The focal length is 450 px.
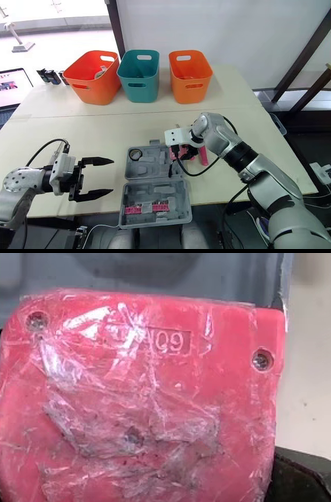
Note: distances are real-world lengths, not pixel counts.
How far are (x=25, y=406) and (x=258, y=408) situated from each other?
0.148 ft

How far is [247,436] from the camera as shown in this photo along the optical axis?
0.089 metres

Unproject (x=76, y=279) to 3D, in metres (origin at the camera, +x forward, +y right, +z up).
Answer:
(0.124, -0.025, 0.027)

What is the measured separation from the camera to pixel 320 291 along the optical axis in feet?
0.475

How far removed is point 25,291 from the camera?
0.394ft

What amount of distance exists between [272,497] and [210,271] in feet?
0.213

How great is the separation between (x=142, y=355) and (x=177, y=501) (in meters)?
0.029

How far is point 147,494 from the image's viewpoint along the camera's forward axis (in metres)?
0.084

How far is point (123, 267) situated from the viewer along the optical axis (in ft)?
0.413

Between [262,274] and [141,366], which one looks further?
[262,274]

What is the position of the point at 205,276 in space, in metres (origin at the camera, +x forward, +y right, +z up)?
(0.132, 0.011, 0.028)

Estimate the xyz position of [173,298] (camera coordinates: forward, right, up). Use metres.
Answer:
(0.092, 0.001, 0.015)

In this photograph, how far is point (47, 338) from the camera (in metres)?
0.085

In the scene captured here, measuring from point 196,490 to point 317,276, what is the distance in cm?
8.6

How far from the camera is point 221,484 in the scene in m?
0.087

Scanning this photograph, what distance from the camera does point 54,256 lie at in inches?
4.77

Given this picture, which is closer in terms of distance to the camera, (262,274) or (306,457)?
(306,457)

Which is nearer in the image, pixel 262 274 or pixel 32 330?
pixel 32 330

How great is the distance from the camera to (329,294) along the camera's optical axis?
0.146m

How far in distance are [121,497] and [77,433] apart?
15 mm
